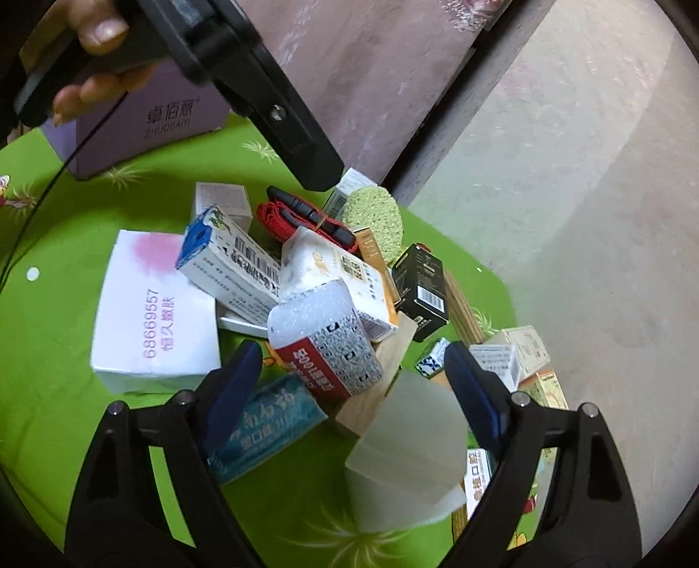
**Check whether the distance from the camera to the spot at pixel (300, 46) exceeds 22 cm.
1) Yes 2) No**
1

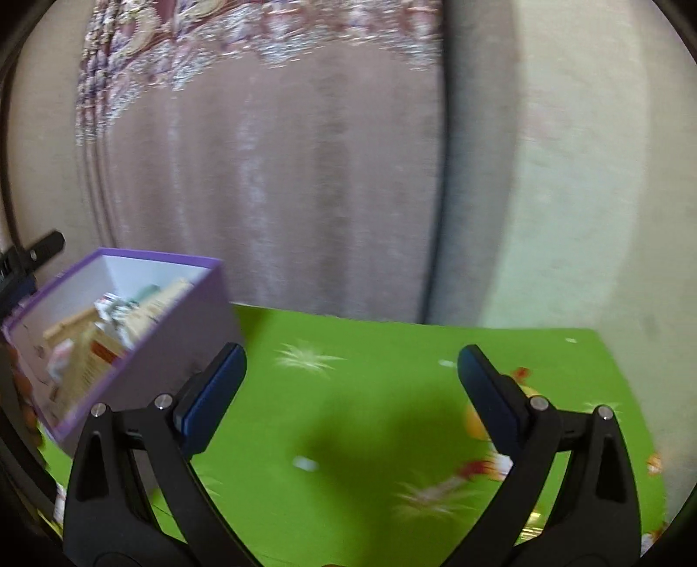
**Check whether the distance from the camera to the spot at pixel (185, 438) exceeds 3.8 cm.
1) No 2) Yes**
2

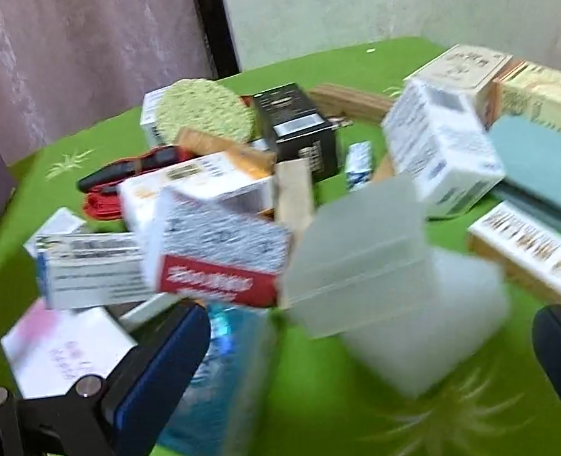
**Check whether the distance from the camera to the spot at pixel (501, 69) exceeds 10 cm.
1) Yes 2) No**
1

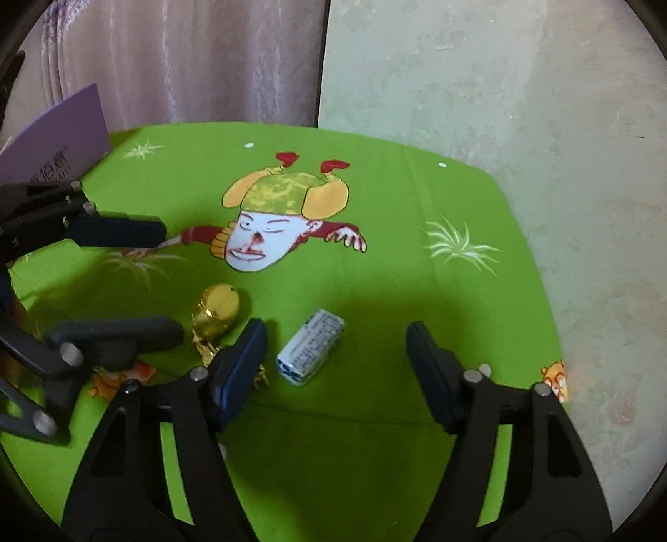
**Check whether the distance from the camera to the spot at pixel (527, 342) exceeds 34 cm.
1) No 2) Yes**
1

